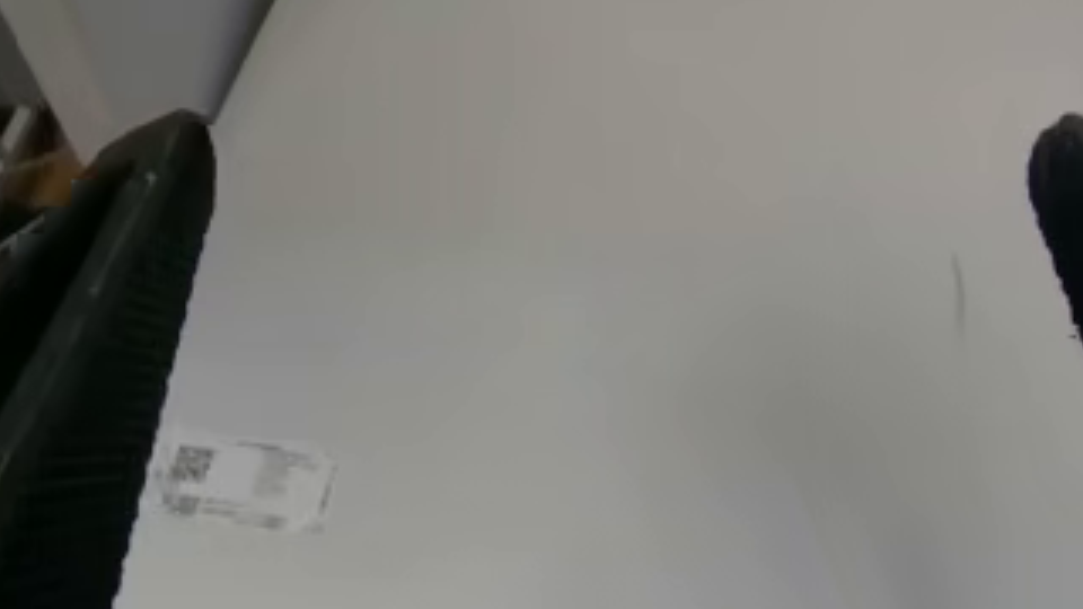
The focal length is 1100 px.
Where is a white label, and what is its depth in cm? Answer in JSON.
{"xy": [248, 482], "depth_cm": 45.5}
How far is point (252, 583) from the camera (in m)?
0.426
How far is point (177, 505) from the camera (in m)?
0.448
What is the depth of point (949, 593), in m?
0.411
